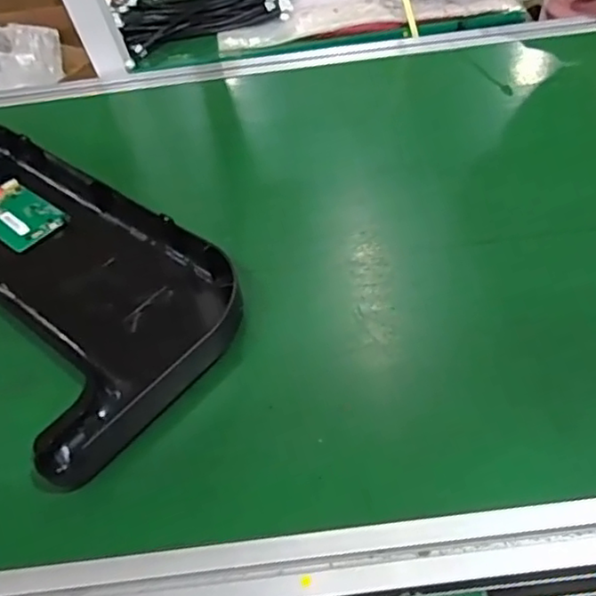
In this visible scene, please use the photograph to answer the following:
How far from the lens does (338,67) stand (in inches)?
32.59

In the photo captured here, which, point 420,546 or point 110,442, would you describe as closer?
point 420,546

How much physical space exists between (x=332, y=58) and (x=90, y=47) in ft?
1.052

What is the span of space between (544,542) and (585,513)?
0.036 meters

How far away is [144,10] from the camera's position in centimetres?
90.9

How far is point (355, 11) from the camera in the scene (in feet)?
2.763

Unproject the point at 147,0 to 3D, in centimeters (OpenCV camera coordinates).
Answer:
(-22.3, -45.0, 94.5)

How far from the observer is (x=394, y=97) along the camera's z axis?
78.5 cm

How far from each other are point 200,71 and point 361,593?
0.686 m

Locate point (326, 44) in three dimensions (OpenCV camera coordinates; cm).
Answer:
(4.2, -35.1, 83.7)

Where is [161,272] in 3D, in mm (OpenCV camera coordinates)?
(-129, -26, 616)

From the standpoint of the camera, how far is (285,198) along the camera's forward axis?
0.752 meters

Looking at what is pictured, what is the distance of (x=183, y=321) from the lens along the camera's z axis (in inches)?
23.67

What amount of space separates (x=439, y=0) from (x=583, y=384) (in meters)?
0.582

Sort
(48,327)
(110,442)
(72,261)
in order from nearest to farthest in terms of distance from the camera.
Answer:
1. (110,442)
2. (48,327)
3. (72,261)

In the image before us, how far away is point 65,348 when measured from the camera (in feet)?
1.765

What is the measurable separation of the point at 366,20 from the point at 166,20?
28.5cm

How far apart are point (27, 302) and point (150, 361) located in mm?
121

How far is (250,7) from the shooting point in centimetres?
88.8

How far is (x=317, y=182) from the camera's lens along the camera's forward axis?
767 mm

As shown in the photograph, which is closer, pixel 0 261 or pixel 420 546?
pixel 420 546

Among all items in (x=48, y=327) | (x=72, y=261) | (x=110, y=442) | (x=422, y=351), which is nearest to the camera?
(x=110, y=442)

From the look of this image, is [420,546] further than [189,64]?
No
